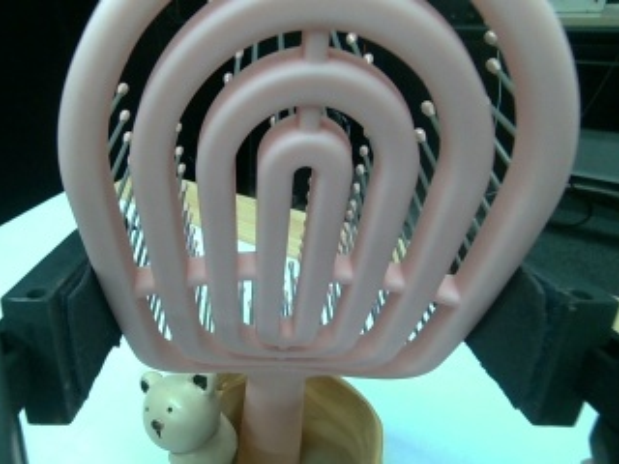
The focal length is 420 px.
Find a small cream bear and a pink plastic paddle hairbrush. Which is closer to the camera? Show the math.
Small cream bear: pixel (186, 426), depth ≈ 13.4 cm
Pink plastic paddle hairbrush: pixel (364, 304), depth ≈ 8.0 cm
Depths: 8.0 < 13.4
Closer: pink plastic paddle hairbrush
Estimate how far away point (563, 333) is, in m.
0.067
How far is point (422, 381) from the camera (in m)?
0.249
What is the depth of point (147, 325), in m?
0.088
